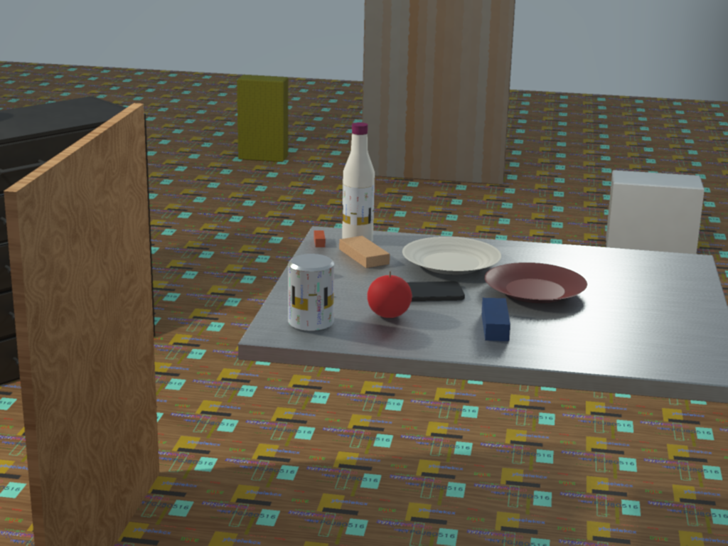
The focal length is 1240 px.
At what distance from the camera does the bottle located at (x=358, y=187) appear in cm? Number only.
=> 235
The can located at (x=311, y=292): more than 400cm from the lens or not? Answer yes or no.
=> no
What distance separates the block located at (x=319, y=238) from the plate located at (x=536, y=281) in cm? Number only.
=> 43
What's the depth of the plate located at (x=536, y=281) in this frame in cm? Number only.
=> 222
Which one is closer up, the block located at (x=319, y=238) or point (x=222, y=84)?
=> block located at (x=319, y=238)
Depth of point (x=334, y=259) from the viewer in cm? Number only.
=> 232
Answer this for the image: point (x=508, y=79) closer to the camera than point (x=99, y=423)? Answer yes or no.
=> no
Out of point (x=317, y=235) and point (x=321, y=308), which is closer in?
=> point (x=321, y=308)
